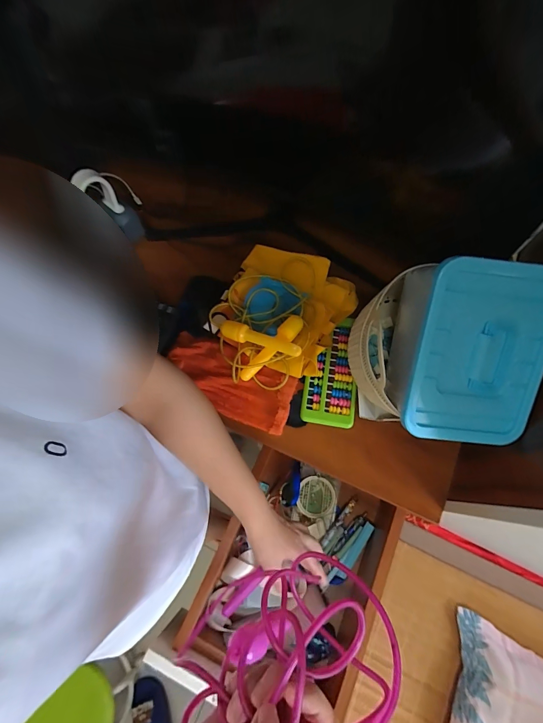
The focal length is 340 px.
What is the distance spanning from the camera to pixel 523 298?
0.392m

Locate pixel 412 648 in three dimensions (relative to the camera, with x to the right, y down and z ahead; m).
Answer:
(0.317, 0.646, 0.771)

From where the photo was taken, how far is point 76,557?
0.732 ft

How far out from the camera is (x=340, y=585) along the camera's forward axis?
0.660m

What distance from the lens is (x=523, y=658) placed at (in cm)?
70.6

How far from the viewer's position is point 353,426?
59.5 centimetres

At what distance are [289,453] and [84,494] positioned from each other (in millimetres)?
415

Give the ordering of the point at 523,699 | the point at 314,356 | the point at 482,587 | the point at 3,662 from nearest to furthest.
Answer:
the point at 3,662 < the point at 314,356 < the point at 523,699 < the point at 482,587

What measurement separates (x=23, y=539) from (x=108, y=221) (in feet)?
2.287

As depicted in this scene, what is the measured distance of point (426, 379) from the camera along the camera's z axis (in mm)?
420

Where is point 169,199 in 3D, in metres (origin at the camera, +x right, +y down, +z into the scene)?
(-0.250, -0.399, 0.841)

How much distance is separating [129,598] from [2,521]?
0.522 ft

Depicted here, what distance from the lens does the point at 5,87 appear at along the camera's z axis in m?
0.658

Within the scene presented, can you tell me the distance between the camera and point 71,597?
0.720 feet

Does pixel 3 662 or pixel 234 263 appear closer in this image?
pixel 3 662

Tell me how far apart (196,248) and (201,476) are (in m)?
0.522

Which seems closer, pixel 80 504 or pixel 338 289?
pixel 80 504

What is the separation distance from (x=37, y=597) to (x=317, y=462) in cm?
45.2

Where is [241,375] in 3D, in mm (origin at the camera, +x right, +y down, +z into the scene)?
(-52, 24, 593)

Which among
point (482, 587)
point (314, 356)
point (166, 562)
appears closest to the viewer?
point (166, 562)

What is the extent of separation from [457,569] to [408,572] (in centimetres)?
11.2

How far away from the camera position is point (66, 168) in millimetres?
818
